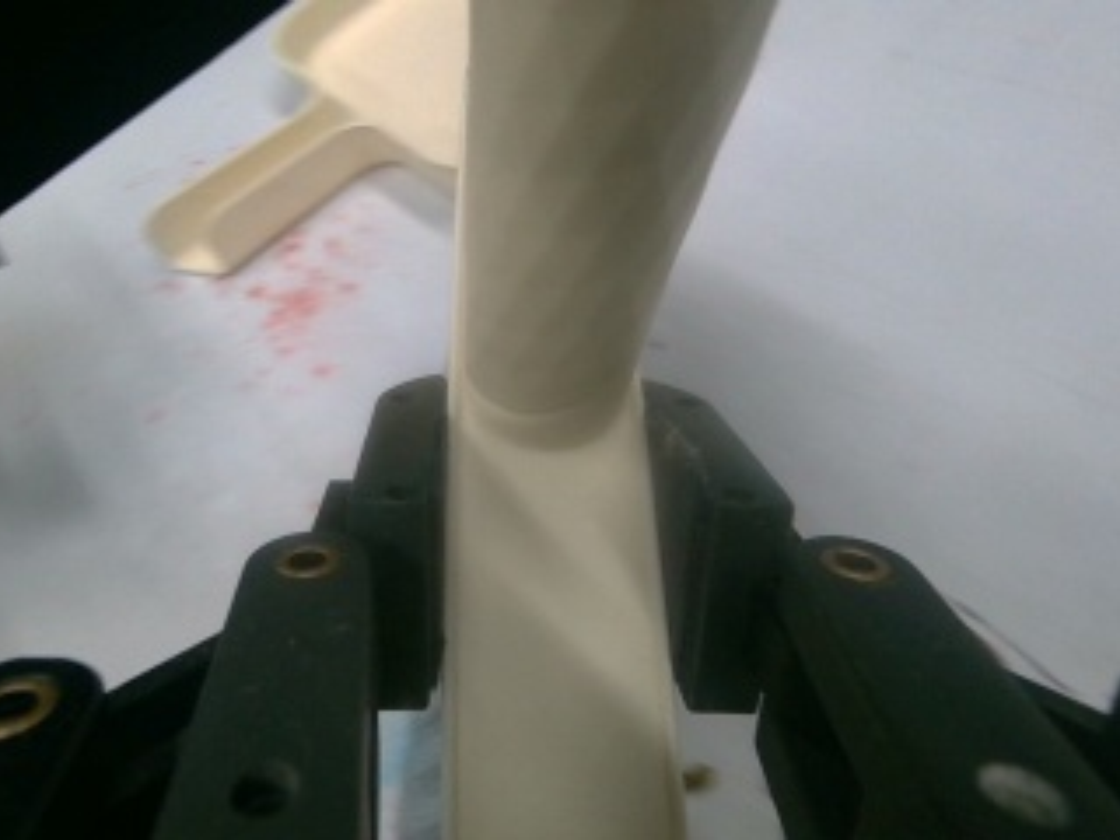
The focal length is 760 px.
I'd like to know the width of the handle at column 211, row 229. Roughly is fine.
around 3 cm
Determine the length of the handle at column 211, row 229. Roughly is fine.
around 8 cm
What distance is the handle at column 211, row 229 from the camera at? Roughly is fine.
around 25 cm
